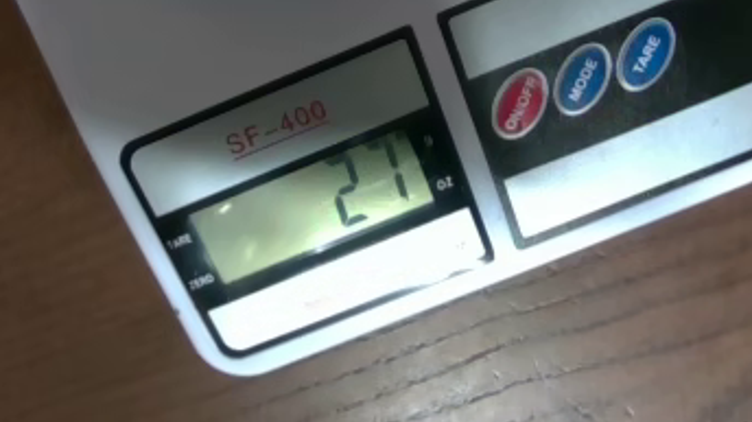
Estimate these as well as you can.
What's the overall length of the display located at [363, 186], in cm? Roughly is fine. Number only. -> 5
To pick up the display located at [363, 186], how wide is it across, in cm? Roughly is fine. Number only. -> 2
